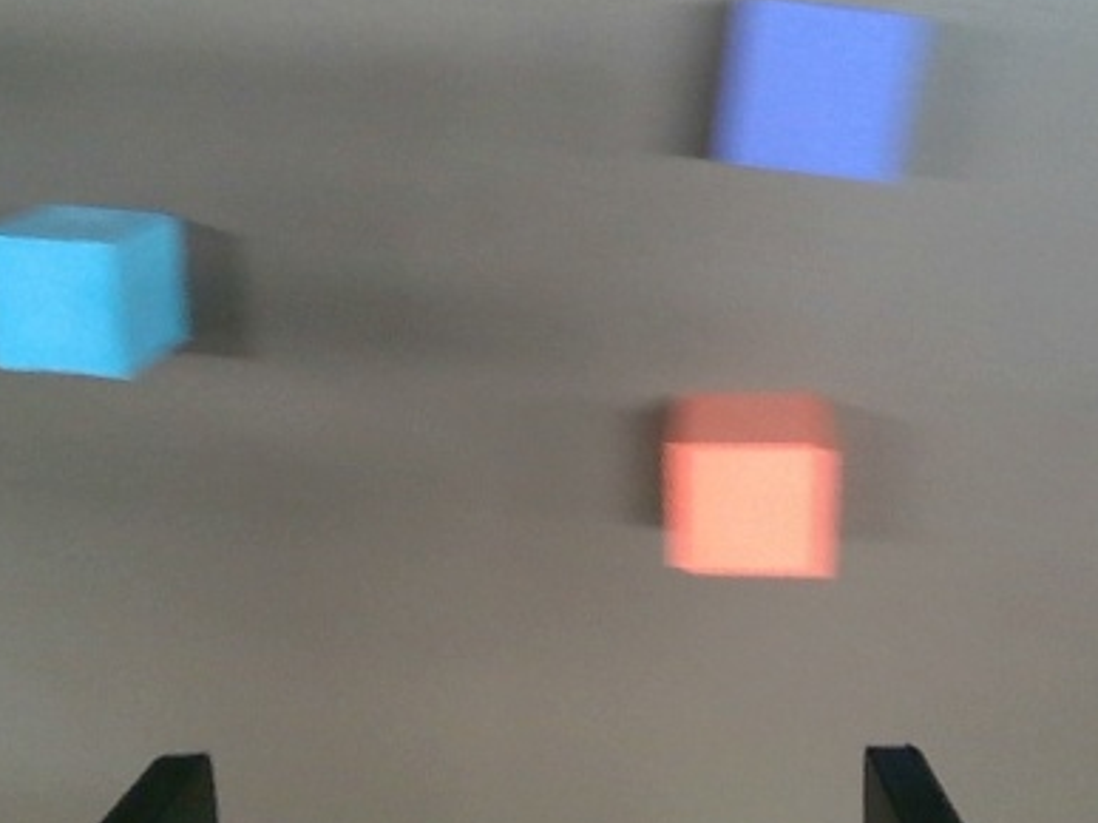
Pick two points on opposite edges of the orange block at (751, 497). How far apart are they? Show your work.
Actual size ≈ 8.1 cm
Edges: (751, 395), (751, 574)
Size in the image = 574 - 395 = 179 px
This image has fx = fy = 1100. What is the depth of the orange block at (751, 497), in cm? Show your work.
Distance = focal length · actual size / size in the image = 1100 · 8.1 / 179 = 49.8 cm
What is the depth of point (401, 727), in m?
0.61
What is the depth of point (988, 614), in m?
0.55
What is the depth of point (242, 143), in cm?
49.4
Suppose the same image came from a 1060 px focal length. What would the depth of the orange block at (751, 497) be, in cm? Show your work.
Distance = focal length · actual size / size in the image = 1060 · 8.1 / 179 = 48.0 cm
